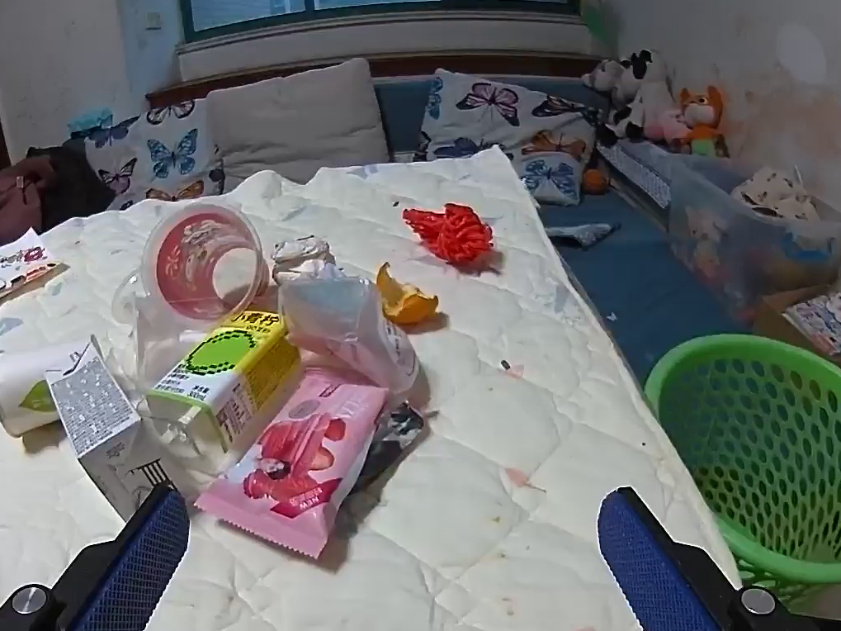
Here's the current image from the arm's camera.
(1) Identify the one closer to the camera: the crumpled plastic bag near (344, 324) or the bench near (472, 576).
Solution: the bench
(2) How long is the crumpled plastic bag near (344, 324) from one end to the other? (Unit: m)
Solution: 0.098 m
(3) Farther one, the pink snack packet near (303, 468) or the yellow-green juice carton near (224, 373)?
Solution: the yellow-green juice carton
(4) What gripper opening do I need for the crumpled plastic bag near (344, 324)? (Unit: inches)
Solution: 2.0 in
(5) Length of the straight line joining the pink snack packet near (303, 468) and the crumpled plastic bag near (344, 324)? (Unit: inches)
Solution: 3.5 in
